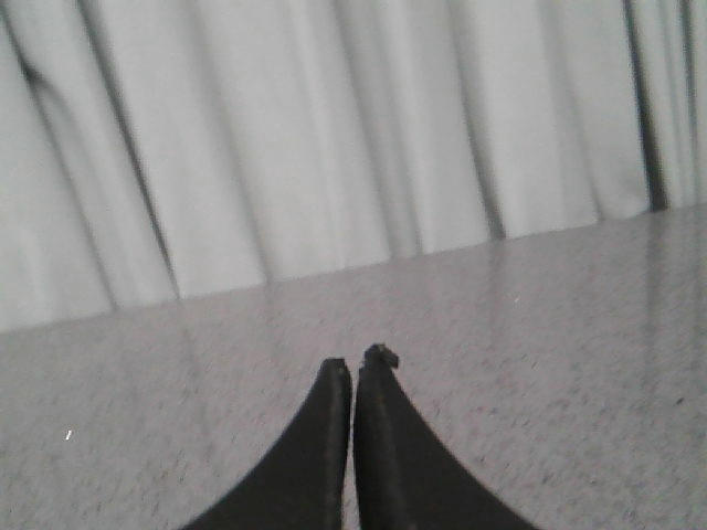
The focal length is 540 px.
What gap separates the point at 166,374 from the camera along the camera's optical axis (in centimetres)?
46.5

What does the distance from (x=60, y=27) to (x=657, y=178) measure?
75.9cm

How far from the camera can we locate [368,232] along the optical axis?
66.8cm

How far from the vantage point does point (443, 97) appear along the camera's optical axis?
2.140 feet

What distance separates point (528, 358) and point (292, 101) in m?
0.391

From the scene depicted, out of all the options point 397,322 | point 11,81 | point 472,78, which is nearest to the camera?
point 397,322

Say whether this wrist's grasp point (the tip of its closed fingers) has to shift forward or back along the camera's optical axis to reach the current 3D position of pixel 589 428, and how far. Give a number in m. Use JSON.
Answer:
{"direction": "forward", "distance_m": 0.200}

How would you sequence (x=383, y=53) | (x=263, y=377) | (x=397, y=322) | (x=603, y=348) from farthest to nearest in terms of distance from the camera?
(x=383, y=53)
(x=397, y=322)
(x=263, y=377)
(x=603, y=348)

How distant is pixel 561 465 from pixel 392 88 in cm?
47.2

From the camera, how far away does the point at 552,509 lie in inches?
10.31

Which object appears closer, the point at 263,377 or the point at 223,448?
the point at 223,448

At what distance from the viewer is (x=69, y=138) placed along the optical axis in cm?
58.8

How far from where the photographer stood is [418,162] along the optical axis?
2.163 feet

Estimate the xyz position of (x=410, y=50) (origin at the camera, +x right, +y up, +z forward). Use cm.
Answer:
(6.4, 22.0, 62.3)

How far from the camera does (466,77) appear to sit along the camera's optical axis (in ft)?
2.254

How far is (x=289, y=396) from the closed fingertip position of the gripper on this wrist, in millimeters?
297

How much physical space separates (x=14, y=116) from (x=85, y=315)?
8.93 inches

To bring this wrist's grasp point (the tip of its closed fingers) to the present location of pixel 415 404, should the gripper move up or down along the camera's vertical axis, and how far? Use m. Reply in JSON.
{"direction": "down", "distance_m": 0.075}

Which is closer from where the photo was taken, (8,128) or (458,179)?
(8,128)

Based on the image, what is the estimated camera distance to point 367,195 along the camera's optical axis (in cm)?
65.6

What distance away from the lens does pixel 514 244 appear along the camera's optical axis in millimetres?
673

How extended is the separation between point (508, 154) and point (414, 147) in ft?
0.416

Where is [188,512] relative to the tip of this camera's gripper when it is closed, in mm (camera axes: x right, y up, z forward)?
(-89, -113, 180)

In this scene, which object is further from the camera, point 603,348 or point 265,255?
point 265,255

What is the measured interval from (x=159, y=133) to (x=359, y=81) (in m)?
0.237

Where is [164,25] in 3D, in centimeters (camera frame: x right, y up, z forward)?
(-19.9, 22.6, 57.3)

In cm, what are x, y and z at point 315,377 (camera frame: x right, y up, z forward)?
(-3.0, -10.4, 42.2)
